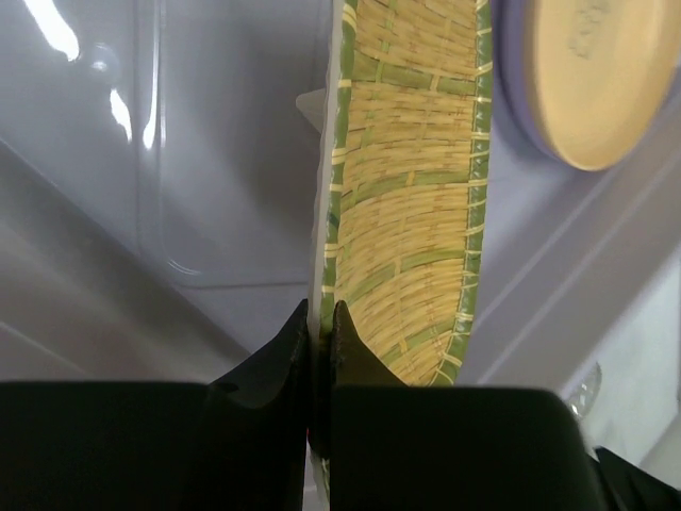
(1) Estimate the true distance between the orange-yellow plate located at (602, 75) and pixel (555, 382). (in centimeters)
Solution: 23.0 centimeters
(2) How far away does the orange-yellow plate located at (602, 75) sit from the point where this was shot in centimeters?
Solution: 31.0 centimeters
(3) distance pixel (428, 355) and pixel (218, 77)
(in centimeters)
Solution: 17.8 centimeters
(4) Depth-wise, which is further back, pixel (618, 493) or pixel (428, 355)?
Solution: pixel (618, 493)
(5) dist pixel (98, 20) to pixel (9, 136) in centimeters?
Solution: 5.7 centimeters
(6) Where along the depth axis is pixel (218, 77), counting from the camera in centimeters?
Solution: 19.3 centimeters
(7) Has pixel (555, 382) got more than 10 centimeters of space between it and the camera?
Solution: yes
